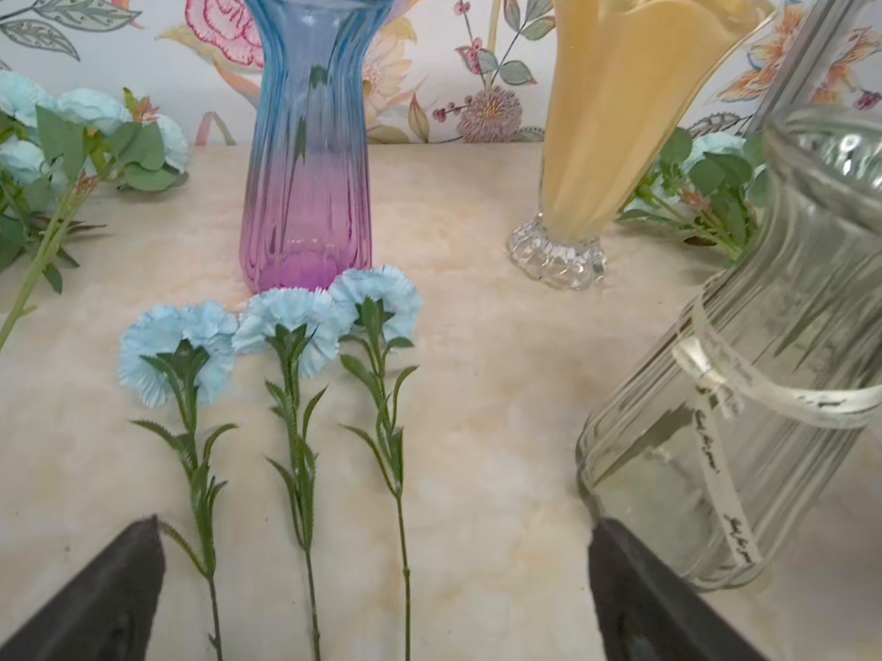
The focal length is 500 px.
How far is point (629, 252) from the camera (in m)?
0.501
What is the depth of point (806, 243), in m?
0.169
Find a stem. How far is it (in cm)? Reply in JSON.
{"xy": [71, 202], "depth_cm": 38.5}
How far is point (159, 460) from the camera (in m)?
0.288
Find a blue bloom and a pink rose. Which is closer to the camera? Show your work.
Blue bloom: at (292, 307), depth ≈ 31.5 cm
Pink rose: at (218, 18), depth ≈ 50.5 cm
Comparison: 31.5 < 50.5
Closer: blue bloom
